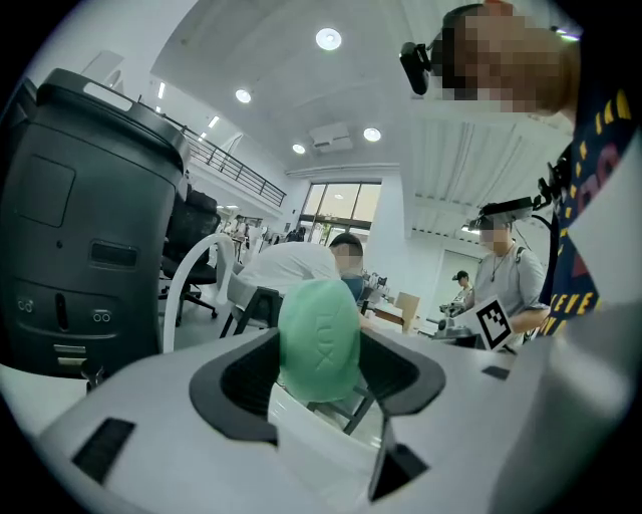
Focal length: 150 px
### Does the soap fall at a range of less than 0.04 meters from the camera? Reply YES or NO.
NO

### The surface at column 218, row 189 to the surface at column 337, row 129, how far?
about 4.18 meters

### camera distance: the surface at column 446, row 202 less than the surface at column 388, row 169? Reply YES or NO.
YES

